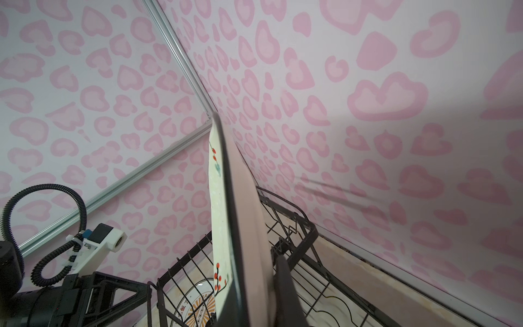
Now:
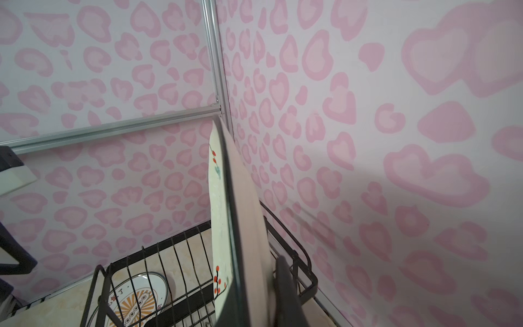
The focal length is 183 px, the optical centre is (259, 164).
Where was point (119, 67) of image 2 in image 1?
[123, 125]
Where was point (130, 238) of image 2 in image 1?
hidden
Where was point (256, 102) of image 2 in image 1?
[238, 103]
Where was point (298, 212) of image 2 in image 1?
[307, 181]
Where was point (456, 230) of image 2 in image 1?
[421, 135]
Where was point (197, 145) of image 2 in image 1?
[206, 161]
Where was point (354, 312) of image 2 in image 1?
[385, 249]
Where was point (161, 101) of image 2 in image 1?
[164, 137]
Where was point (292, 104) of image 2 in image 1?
[265, 91]
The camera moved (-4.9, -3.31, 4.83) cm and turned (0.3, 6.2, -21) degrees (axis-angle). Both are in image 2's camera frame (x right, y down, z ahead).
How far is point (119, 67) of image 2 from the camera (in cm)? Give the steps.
Match in image 1: (123, 125)
Lens distortion: small, but non-square pixels can throw off triangulation
Estimated depth ≈ 50.9 cm
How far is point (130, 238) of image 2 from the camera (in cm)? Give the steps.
Match in image 1: hidden, so can't triangulate
Estimated depth ≈ 66.7 cm
